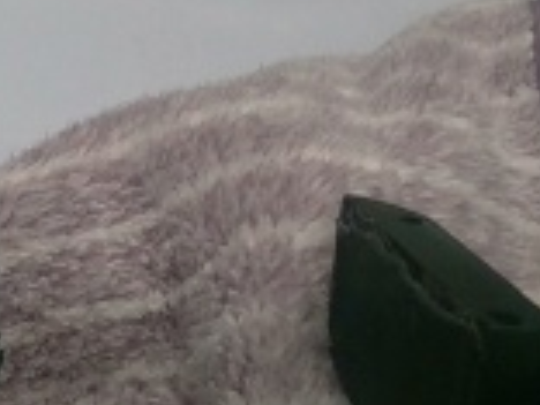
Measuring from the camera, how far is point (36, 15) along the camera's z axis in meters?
0.227

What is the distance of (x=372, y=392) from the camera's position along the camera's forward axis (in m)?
0.096

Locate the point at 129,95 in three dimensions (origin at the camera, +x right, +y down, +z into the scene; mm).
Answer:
(-39, -30, 206)

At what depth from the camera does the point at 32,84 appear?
206mm

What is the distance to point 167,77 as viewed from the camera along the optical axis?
21.1 cm

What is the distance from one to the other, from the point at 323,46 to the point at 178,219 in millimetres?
106

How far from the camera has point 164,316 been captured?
0.420ft

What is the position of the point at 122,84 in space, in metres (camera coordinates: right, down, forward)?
(-0.041, -0.033, 0.209)

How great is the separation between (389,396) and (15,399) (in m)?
0.068

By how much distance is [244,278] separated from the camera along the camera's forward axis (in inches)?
4.82

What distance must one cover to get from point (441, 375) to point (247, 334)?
0.040 metres

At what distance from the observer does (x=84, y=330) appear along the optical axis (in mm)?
127

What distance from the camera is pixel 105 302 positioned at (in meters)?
0.129
